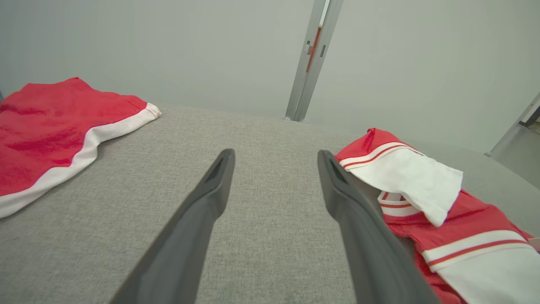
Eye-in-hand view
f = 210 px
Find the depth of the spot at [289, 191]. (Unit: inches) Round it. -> Around 10 inches.
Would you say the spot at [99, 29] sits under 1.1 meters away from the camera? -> yep
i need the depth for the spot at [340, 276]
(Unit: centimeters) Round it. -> Roughly 18 centimeters.
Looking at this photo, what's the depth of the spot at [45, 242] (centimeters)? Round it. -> It's about 16 centimeters away.
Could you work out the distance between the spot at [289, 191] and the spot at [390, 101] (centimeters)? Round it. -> roughly 70 centimeters
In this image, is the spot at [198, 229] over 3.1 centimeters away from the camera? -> yep
